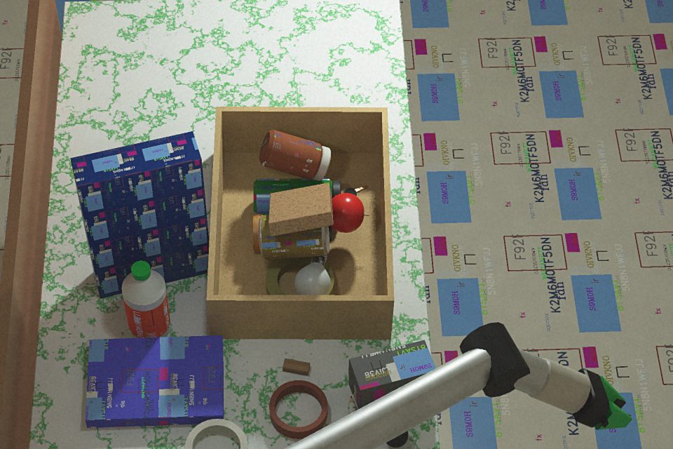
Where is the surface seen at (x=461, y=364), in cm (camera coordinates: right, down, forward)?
(16.5, 18.5, 202.8)

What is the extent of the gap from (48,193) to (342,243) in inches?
22.76

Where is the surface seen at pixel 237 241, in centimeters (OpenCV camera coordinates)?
(-17.2, 3.0, 266.1)

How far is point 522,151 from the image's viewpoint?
3.869 metres

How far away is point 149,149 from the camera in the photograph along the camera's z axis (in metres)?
2.376

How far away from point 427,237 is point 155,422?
1.392m

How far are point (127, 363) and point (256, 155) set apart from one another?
488mm

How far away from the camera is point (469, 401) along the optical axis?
345.5 cm

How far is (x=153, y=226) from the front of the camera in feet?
8.108

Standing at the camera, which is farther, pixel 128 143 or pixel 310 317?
pixel 128 143

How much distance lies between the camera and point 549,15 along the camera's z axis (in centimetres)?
414.0

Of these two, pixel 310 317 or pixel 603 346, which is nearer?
pixel 310 317

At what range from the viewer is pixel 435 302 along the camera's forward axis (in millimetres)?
3607

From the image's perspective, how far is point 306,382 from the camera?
8.132 feet

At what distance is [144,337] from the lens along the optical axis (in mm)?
2524

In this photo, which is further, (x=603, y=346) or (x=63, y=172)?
(x=603, y=346)

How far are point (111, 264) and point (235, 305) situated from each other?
22.4 centimetres
